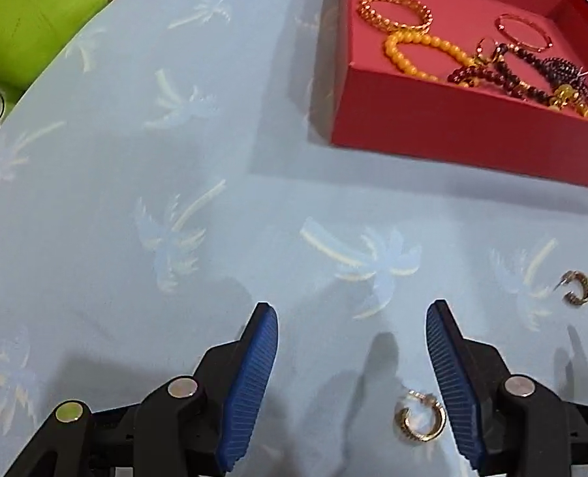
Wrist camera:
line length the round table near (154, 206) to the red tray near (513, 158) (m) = 0.176
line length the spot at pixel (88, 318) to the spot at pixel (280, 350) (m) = 0.076
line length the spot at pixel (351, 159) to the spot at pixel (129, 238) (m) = 0.108
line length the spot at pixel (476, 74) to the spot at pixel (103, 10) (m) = 0.270
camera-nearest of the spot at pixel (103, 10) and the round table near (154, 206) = round table near (154, 206)
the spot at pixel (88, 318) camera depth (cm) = 14.2
